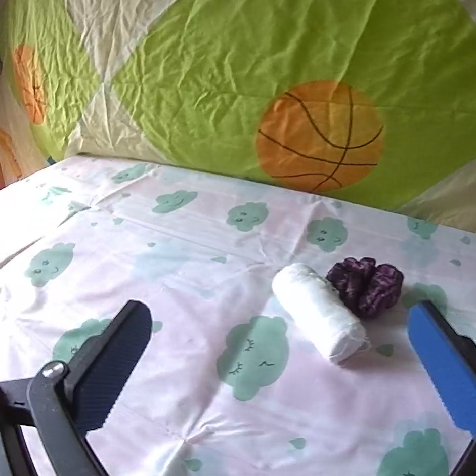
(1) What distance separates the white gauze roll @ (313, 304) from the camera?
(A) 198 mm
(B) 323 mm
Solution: (A) 198 mm
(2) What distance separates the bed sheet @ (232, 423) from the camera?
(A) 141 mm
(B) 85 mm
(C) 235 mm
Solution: (A) 141 mm
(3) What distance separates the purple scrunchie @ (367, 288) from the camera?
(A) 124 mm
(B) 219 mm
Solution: (B) 219 mm
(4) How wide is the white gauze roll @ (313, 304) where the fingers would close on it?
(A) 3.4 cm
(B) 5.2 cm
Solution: (A) 3.4 cm
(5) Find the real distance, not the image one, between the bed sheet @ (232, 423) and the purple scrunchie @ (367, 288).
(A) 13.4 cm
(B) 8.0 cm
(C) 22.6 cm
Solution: (A) 13.4 cm
